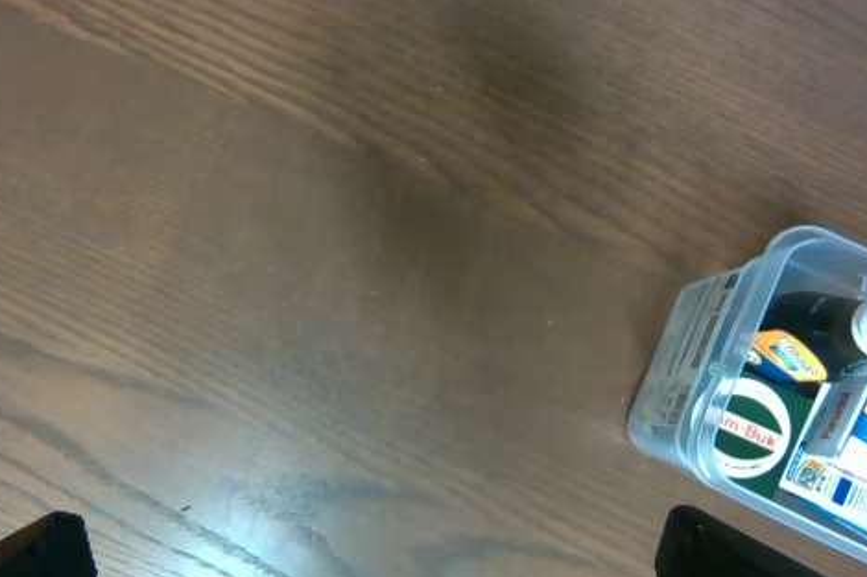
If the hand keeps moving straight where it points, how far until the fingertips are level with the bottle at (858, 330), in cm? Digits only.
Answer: 17.6
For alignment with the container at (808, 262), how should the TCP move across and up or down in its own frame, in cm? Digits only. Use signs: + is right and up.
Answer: [+22.0, -2.6]
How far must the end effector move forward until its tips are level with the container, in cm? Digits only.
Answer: 20.5
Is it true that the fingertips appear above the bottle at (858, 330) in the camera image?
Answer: no
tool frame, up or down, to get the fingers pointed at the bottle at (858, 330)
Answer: down
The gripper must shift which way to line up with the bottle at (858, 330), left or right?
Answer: right
